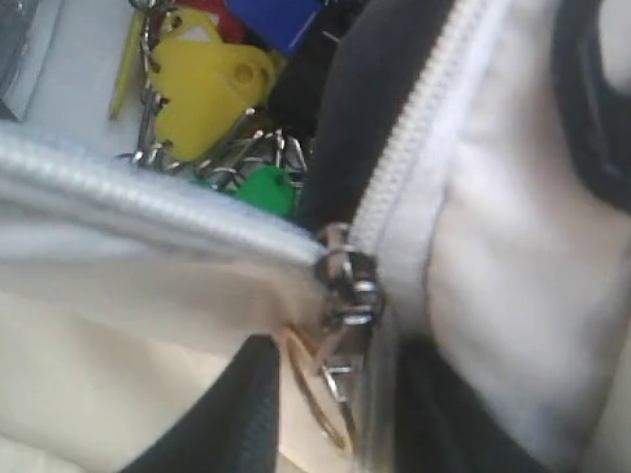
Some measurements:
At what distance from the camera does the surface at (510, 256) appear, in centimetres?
9.9 centimeters

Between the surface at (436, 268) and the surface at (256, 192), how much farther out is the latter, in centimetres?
11.9 centimeters

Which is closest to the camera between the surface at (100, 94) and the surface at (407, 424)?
The surface at (407, 424)

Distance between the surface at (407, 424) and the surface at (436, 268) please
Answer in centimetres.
2.6 centimeters

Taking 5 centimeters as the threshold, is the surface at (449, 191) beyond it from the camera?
Yes

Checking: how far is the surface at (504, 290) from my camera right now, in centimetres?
10.0 centimeters

